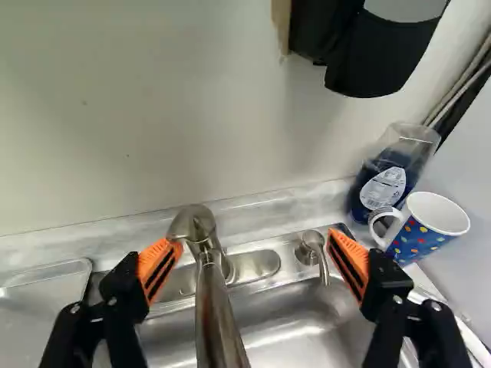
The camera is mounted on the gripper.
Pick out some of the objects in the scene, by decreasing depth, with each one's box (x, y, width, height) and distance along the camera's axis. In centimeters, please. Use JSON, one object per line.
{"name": "stainless steel sink", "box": [137, 232, 237, 136], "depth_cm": 44.8}
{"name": "silver faucet", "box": [295, 230, 35, 56], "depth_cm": 37.5}
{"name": "blue soap bottle", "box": [348, 123, 92, 101], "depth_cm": 30.3}
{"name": "polka dot mug", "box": [368, 192, 102, 74], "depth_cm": 28.8}
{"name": "black wall dispenser", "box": [289, 0, 161, 98], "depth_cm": 15.1}
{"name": "silver faucet", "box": [166, 205, 84, 163], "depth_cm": 13.2}

